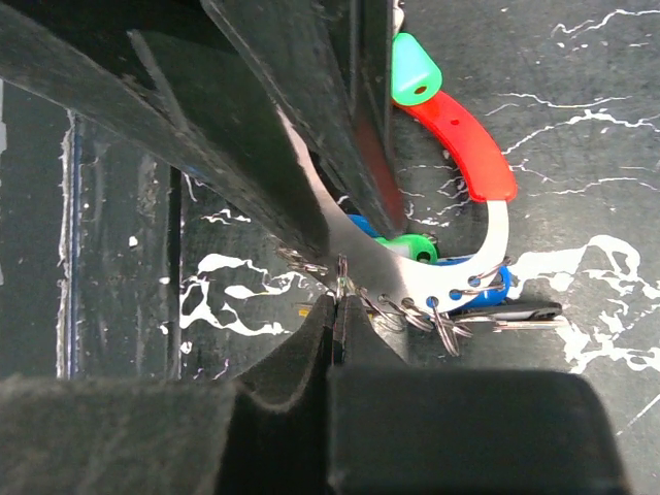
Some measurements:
Query: Which is closer to the camera if you compare the surface at [623, 24] and the surface at [134, 290]?
(A) the surface at [623, 24] (B) the surface at [134, 290]
Result: (A)
Query: please estimate depth for the surface at [345, 70]
(A) 0.06 metres (B) 0.09 metres
Result: (B)
Query: depth of the surface at [564, 28]
(A) 0.10 metres (B) 0.18 metres (C) 0.35 metres
Result: (B)
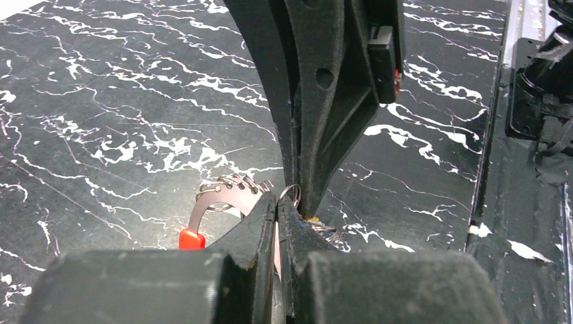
Query: Which is closer to the camera if you compare the surface at [330, 33] and the surface at [350, 197]?
(A) the surface at [330, 33] (B) the surface at [350, 197]
Result: (A)
Query: please estimate depth for the surface at [463, 204]
(A) 0.26 metres (B) 0.16 metres
Result: (A)
Query: depth of the surface at [342, 38]
(A) 0.23 metres (B) 0.05 metres (C) 0.11 metres (D) 0.03 metres
Result: (C)
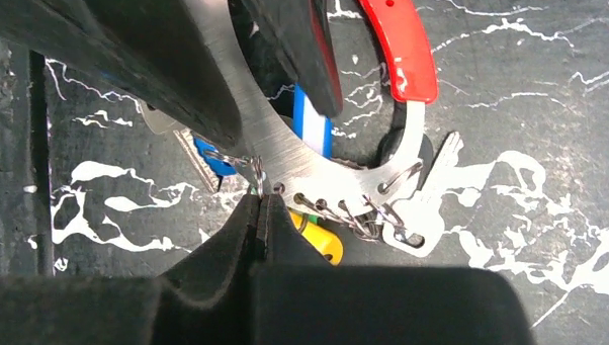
Query: Which is closer to the camera if you compare the surface at [396, 170] and the surface at [211, 259]?
(A) the surface at [396, 170] (B) the surface at [211, 259]
Result: (B)
Query: please estimate depth for the surface at [327, 98]
(A) 0.02 metres (B) 0.05 metres (C) 0.12 metres (D) 0.01 metres
Result: (C)
Query: depth of the surface at [466, 245]
(A) 0.09 metres (B) 0.19 metres
Result: (B)
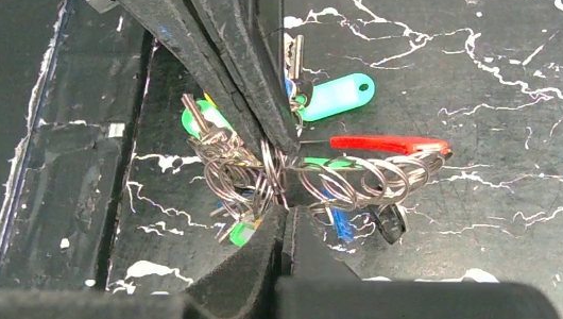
Query: please estimate depth for the surface at [326, 89]
(A) 0.13 metres (B) 0.27 metres
Result: (B)
Query: depth of the surface at [74, 105]
(A) 0.48 metres (B) 0.31 metres (C) 0.20 metres
Result: (B)
